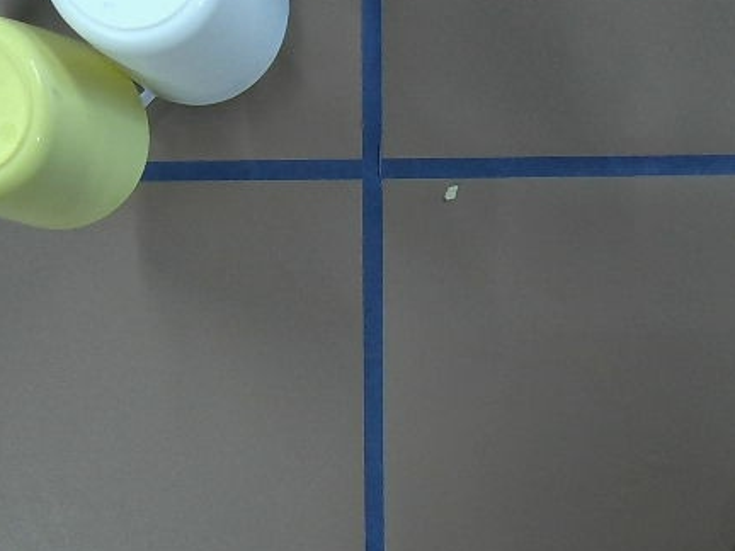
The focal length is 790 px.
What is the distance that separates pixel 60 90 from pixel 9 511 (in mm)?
256

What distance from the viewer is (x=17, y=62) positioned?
9.27 inches

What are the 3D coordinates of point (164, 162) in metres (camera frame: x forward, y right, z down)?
(0.393, -0.101, -0.056)

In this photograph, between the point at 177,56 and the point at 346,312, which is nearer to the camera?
the point at 177,56

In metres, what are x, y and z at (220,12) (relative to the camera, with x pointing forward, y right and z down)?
(0.245, -0.045, -0.080)

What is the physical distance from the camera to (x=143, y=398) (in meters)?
0.400

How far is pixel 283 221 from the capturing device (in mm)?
395

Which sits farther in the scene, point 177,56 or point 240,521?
point 240,521

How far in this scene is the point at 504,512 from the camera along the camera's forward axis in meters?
0.403

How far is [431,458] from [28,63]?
0.263 metres

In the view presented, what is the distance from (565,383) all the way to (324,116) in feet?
0.589

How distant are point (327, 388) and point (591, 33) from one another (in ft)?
0.707

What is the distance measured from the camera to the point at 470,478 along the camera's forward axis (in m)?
0.402

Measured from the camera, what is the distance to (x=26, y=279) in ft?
1.300

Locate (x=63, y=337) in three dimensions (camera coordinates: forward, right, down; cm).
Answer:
(39.8, -15.4, 3.2)

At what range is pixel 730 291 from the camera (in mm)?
396

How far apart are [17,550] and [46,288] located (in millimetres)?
140

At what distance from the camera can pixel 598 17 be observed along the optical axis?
1.276 feet

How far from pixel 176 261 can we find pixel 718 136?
27.3 centimetres

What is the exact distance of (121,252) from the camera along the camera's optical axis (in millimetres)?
395
